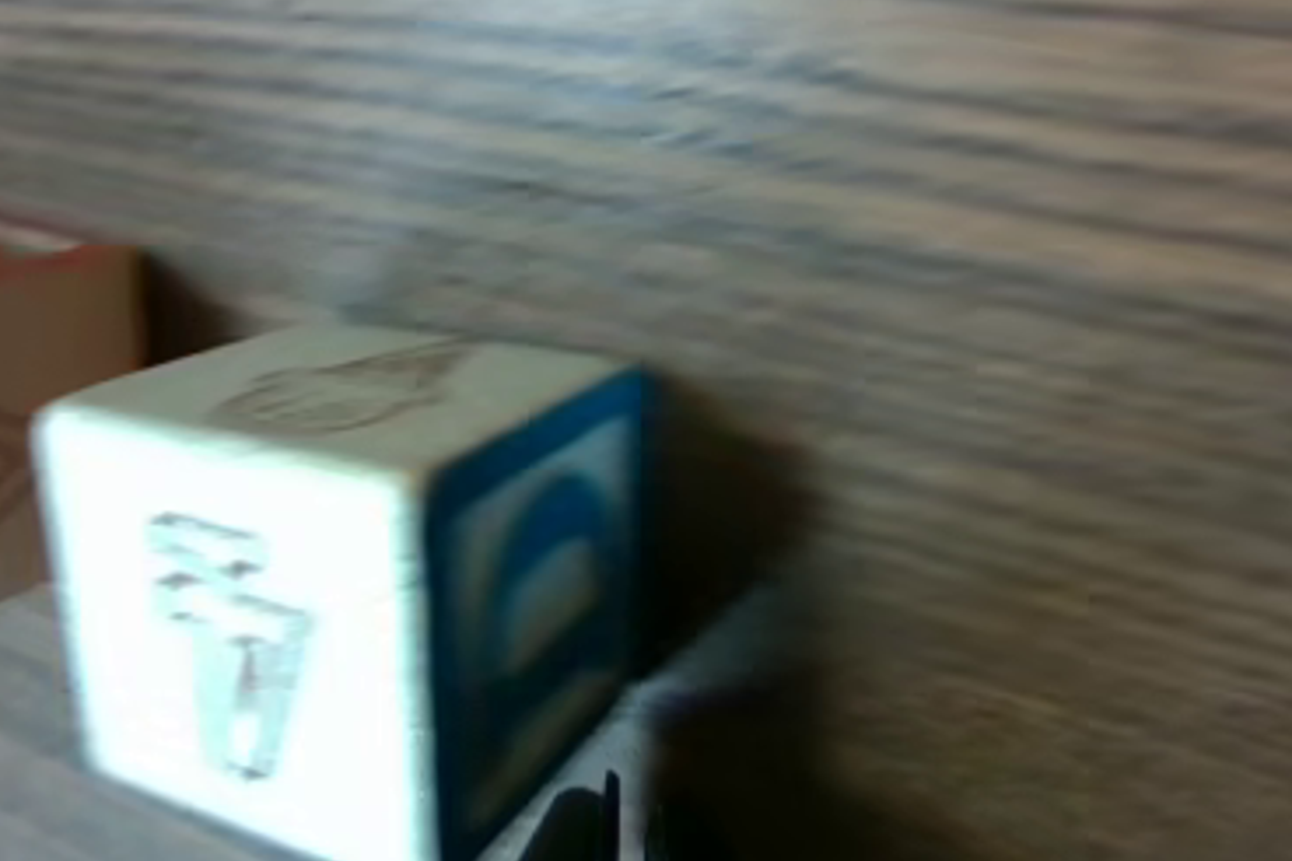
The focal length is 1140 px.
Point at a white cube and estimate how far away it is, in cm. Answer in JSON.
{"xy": [341, 495], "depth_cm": 6.4}
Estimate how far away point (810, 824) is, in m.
0.09
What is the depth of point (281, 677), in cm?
7.0
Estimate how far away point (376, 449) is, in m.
0.07
